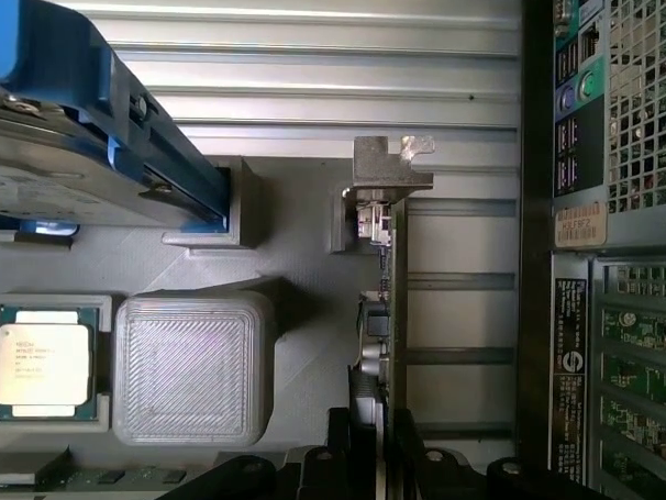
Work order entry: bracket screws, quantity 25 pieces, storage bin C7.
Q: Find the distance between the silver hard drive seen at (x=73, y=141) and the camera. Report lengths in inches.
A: 3.5
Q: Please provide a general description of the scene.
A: The photo looks down on a grey fixture holding computer components, set on a ribbed metallic surface. A black gripper at the bottom edge is positioned around an upright circuit board with a metal bracket. Part of a computer case with ports and a mesh panel is visible along the right side.
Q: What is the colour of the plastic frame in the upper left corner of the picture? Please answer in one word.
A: Blue
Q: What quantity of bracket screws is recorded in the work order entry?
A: The recorded quantity of bracket screws is 25 pieces.
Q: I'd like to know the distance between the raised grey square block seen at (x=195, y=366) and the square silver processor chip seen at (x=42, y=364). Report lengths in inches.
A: 6.6
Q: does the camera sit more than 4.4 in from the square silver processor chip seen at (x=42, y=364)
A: yes
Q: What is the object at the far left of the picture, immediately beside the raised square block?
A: It is a computer processor chip with a metal lid.
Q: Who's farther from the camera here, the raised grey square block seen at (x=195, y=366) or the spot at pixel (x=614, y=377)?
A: spot at pixel (x=614, y=377)
